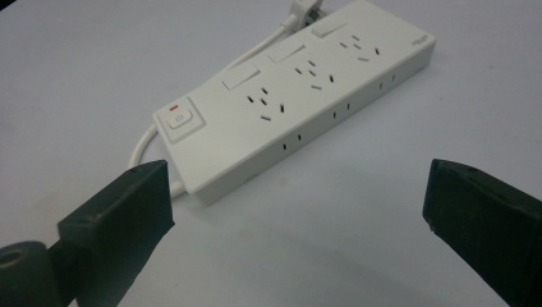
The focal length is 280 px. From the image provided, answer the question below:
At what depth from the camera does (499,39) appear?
0.228 meters

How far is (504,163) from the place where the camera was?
17.3cm

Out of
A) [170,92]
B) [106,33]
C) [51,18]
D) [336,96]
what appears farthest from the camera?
[51,18]

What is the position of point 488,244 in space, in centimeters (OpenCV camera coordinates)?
(5.6, 2.4, 7.1)

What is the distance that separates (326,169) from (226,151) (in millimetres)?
70

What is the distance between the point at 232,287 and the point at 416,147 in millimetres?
150

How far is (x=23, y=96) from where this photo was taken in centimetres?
31.3

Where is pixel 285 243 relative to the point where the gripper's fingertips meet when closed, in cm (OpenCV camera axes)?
(0.1, 4.9, 5.9)

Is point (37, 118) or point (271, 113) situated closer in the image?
point (271, 113)

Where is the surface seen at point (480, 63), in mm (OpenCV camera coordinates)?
(166, -71, 218)

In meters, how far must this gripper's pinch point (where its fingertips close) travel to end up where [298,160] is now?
0.090

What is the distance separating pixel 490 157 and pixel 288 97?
0.137 meters

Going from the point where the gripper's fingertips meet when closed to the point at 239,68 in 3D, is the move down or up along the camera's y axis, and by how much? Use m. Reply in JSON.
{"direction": "up", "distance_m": 0.076}

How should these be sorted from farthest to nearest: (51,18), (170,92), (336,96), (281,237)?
(51,18) > (170,92) > (336,96) > (281,237)

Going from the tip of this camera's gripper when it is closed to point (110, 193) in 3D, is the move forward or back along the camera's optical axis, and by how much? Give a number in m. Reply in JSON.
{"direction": "back", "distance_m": 0.042}

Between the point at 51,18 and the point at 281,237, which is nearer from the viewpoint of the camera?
the point at 281,237

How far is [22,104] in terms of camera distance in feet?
0.999

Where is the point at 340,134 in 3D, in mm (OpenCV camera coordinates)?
(52, -13, 206)

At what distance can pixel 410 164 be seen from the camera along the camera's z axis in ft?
0.604

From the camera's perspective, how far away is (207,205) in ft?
0.629

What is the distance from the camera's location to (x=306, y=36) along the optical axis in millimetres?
235

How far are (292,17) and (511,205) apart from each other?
239 mm

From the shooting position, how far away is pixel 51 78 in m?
0.322

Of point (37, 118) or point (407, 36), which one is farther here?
point (37, 118)

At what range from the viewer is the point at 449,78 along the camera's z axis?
0.709 ft

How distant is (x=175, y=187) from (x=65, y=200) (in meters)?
0.101
